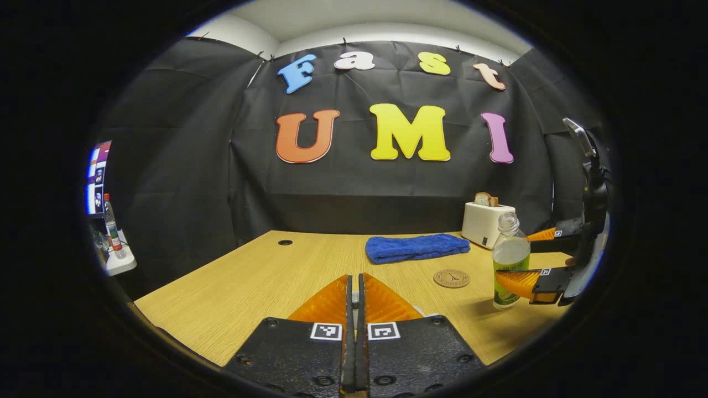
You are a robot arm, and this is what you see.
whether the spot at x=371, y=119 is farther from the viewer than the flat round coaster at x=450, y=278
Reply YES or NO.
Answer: YES
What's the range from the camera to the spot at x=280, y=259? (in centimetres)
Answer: 44.9
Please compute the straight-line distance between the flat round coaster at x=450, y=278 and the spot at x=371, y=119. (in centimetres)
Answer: 71.2
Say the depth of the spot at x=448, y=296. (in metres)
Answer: 0.264
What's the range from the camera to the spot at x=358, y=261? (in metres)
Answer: 0.466
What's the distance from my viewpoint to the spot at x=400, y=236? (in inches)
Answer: 26.6
